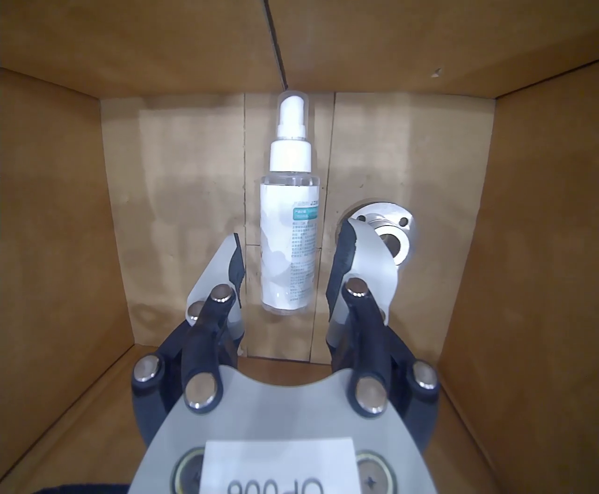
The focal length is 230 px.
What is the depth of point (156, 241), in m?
0.187
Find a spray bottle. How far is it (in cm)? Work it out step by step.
Pixel: (290, 191)
Endpoints: (260, 203), (318, 203)
Apparent size = 318 - 260 = 58 px
True size: about 3.6 cm
Depth = focal length * true size / apparent size = 230 * 3.6 / 58 = 14.3 cm
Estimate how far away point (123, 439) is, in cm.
12.9
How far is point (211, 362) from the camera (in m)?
0.062
